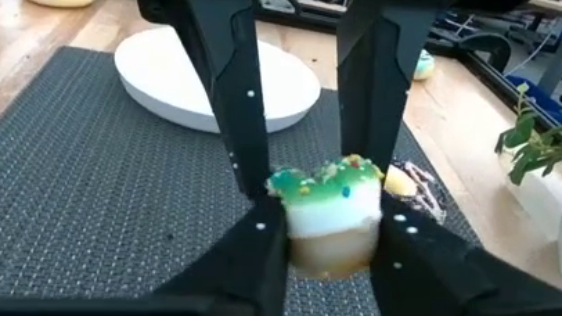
camera to the surface at (518, 276) distance pls
In this image, the depth of the surface at (518, 276) is roughly 6.6 centimetres.
Distance of the surface at (449, 225) from the lens?
Relative to the camera, the surface at (449, 225) sits at a depth of 34.3 centimetres.
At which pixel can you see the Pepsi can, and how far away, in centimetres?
I can't see the Pepsi can here.
